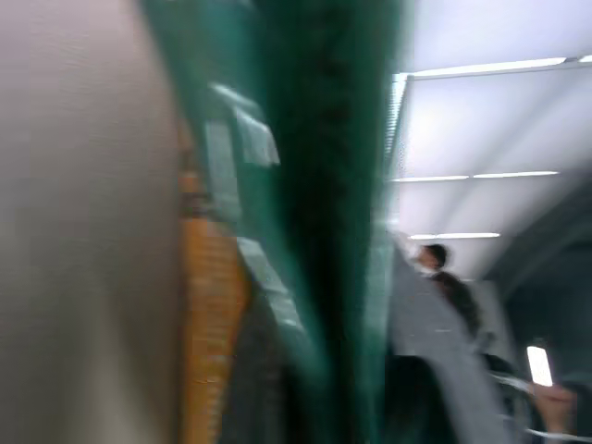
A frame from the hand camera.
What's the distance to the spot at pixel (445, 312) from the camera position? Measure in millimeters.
about 66 millimeters
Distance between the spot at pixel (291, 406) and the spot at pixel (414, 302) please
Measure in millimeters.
about 28 millimeters
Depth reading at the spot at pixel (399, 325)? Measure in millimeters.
about 63 millimeters
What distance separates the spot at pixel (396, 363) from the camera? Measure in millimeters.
about 61 millimeters
